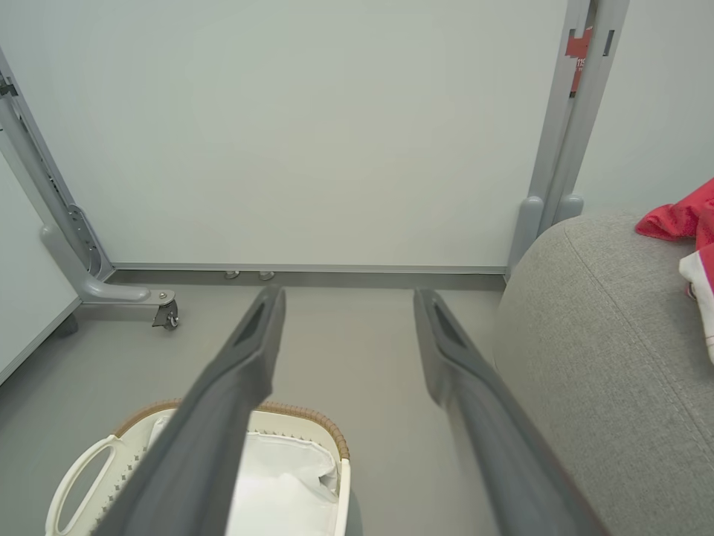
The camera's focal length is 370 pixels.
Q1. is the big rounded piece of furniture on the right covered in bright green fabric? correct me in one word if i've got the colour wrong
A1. grey

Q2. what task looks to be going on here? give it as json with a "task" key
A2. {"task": "probably picking up the red and white cloth and putting it in the basket"}

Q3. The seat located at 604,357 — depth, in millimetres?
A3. 296mm or so.

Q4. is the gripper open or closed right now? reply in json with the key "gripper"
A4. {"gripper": "open"}

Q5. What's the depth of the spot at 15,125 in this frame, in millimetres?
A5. Estimated at 623mm.

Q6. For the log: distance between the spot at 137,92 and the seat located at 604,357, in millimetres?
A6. It's about 775mm.

